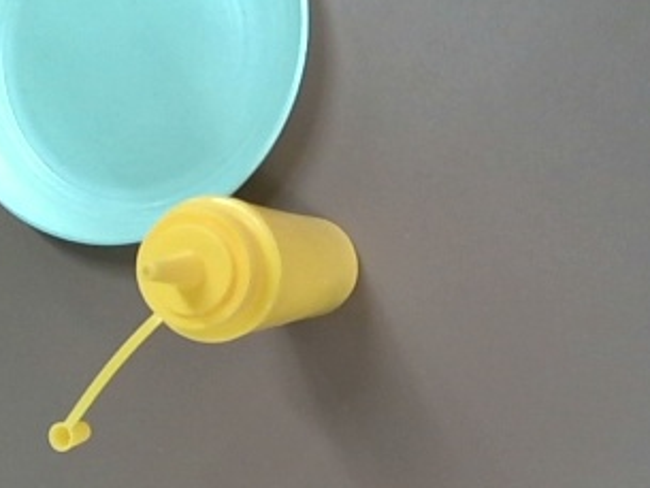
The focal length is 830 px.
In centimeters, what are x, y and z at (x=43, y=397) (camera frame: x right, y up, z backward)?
(-15.1, -8.3, -43.9)

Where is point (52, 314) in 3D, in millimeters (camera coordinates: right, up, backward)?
(-145, -38, -440)

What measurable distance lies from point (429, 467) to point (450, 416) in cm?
2.7

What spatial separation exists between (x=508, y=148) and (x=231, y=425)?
18.9cm

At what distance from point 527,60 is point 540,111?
0.024 m

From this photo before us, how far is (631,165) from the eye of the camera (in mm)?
365

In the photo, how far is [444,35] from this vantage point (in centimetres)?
39.1

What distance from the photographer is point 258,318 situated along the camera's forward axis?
266mm

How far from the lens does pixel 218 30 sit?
41.4 centimetres

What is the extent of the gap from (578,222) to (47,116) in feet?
0.888

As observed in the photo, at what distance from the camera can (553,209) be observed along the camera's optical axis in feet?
1.222

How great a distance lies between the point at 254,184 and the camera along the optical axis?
1.350ft

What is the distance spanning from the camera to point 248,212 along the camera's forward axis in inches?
10.64

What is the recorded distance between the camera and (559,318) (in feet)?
1.209

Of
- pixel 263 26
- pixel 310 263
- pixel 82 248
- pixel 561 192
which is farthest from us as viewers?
pixel 82 248

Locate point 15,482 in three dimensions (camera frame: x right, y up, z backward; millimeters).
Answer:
(-169, -130, -442)

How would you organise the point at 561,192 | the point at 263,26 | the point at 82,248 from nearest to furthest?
the point at 561,192, the point at 263,26, the point at 82,248

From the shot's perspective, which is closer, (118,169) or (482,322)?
(482,322)

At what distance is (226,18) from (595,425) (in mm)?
259

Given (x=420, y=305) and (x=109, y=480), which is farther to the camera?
(x=109, y=480)

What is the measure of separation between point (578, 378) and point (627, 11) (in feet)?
0.533

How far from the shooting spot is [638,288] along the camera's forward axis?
0.361 meters

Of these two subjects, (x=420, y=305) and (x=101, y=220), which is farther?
(x=101, y=220)
